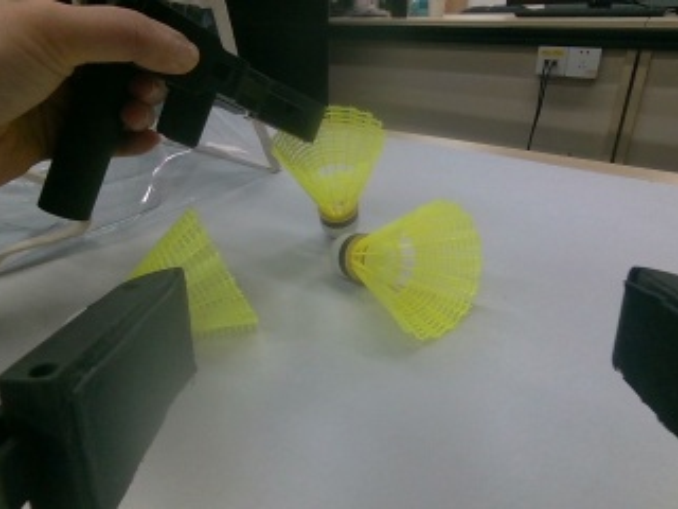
camera range to pixel 509,283 - 254 mm
camera-to-pixel 551,234 distance - 301 mm
pixel 541,170 observed depth - 409 mm
depth to pixel 600,433 - 165 mm
pixel 424,266 z distance from camera - 246 mm
more remote of pixel 66,208 and pixel 85,331 - Pixel 66,208
